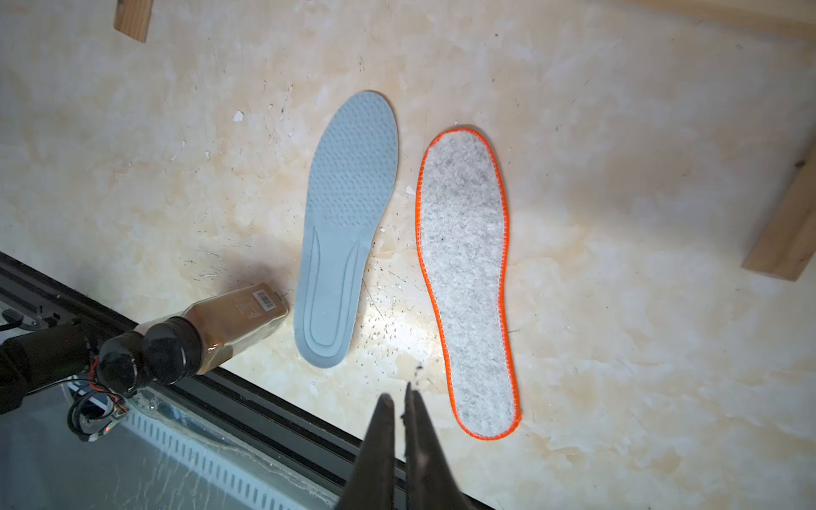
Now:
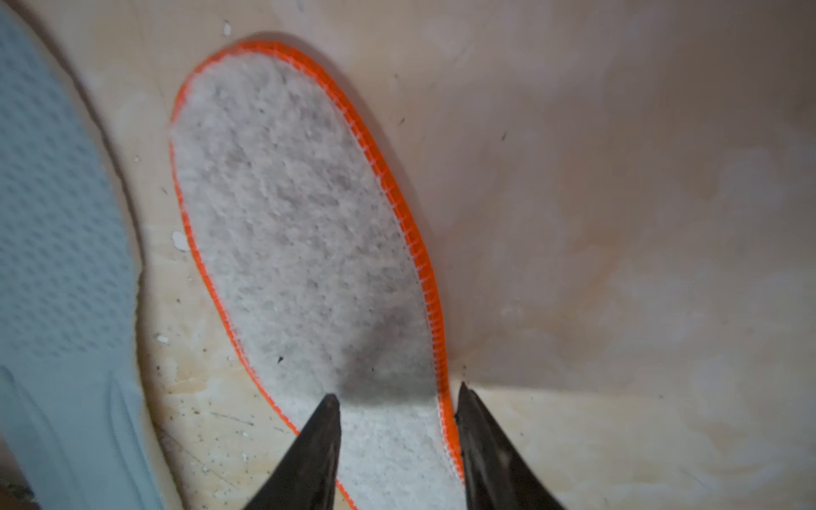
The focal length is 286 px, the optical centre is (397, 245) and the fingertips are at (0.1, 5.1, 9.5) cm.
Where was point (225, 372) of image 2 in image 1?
[403, 251]
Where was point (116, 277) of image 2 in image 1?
[381, 197]
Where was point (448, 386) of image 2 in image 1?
[505, 274]
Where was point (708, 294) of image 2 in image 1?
[628, 257]
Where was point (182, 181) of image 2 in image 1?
[423, 167]
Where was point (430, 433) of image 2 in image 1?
[491, 296]
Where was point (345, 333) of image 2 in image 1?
[468, 237]
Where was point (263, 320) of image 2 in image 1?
[436, 225]
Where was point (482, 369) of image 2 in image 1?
[522, 273]
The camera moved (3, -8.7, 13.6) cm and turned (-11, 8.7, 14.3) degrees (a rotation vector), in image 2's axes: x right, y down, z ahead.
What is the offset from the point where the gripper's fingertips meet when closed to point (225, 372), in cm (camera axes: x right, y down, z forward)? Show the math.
Same point in image 1: (403, 251)
Lens distortion: small
Corrected for the turn = (403, 251) rotated by (11, -8.7, -14.3) degrees = (354, 200)
Parallax in y = 200 - 372 = -172 px
Pixels from centre = 200 - 245 = -45 px
Depth = (focal length × move down - pixels from centre × move ahead) / parallax = (286 × (-8.7) - (-45) × 13.6) / (-172) = (-2488.2 - (-612)) / (-172) = -1876.2 / (-172) = 10.9 cm
Right of the camera ≈ -6.6 cm
Down from the camera ≈ 4.5 cm
Offset = (right, down, depth) - fingertips = (-6.6, 4.5, 10.9) - (0.1, 5.1, 9.5) = (-6.7, -0.6, 1.4) cm
Would closing now pinch that exact spot? no
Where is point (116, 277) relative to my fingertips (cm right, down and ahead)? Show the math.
Same point in image 1: (381, 197)
Lens distortion: small
Corrected for the turn = (381, 197) rotated by (11, -8.7, -14.3) degrees = (315, 148)
Parallax in x = 315 - 116 = 199 px
Pixels from centre = 315 - 397 = -82 px
Depth = (focal length × move right - pixels from centre × move ahead) / parallax = (286 × 3 - (-82) × 13.6) / 199 = (858 - (-1115.2)) / 199 = 1973.2 / 199 = 9.9 cm
Right of the camera = (x - centre x) × depth / focal length = (116 - 397) × 9.9 / 286 = -9.7 cm
Down from the camera = (y - centre y) × depth / focal length = (277 - 245) × 9.9 / 286 = 1.1 cm
Offset = (right, down, depth) - fingertips = (-9.7, 1.1, 9.9) - (0.1, 5.1, 9.5) = (-9.8, -4.0, 0.4) cm
Would closing now pinch that exact spot? no
